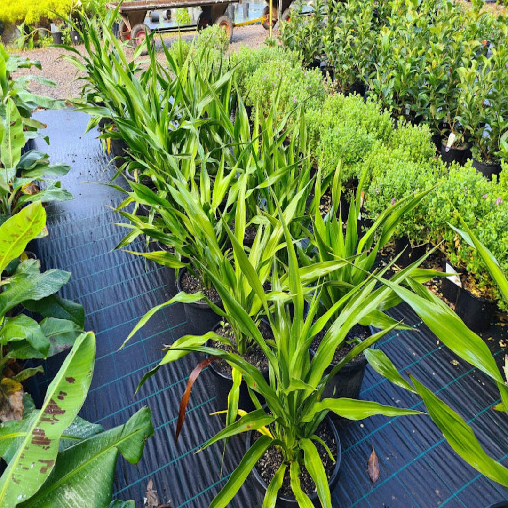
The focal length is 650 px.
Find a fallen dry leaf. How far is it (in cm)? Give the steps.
Pixel: (373, 466)
Edge pixels: (373, 445), (374, 482)
Size in pixels = √((374 - 373)² + (482 - 445)²) = 37 px
Real size ≈ 10.6 cm
Distance = focal length × real size / size in pixels = 650 × 10.6 / 37 = 186.2 cm
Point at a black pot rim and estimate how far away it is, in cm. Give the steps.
Pixel: (330, 480)
Edge pixels: (256, 480), (341, 456)
Size in pixels = √((341 - 256)² + (480 - 456)²) = 88 px
Real size ≈ 22.1 cm
Distance = focal length × real size / size in pixels = 650 × 22.1 / 88 = 163.2 cm
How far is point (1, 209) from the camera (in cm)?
247.2
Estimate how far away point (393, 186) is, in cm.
231.9
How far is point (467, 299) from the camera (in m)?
2.173
